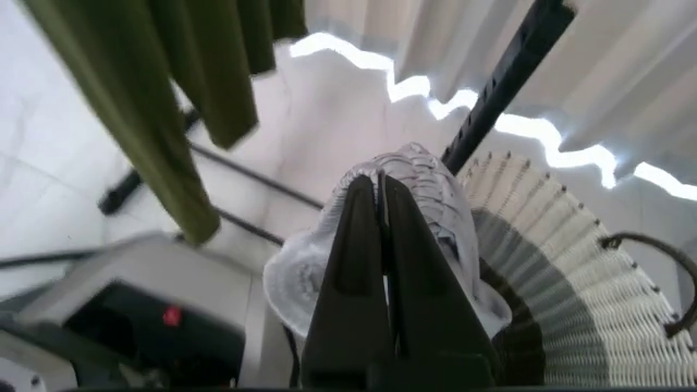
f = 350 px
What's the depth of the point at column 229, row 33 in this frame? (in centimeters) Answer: about 47.2 centimeters
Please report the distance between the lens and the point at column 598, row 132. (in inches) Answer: about 44.7 inches
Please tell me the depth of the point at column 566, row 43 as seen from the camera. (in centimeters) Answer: about 97.7 centimeters
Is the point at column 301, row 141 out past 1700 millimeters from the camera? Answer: no
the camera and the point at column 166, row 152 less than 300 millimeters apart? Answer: no
